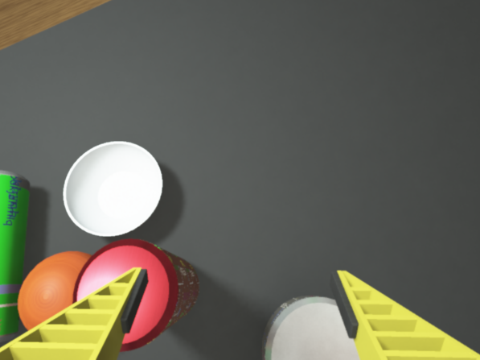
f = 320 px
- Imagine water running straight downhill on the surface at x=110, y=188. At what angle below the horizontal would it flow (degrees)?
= 0
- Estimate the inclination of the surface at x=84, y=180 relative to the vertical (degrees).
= 36
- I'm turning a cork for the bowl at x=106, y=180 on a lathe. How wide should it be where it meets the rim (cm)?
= 8.2
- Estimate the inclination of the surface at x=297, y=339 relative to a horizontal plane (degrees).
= 0
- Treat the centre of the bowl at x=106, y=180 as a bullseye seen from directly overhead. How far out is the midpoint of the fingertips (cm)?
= 12.9
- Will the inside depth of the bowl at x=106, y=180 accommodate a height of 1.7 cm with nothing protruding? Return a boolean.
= True
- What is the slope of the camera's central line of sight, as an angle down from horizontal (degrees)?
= 73
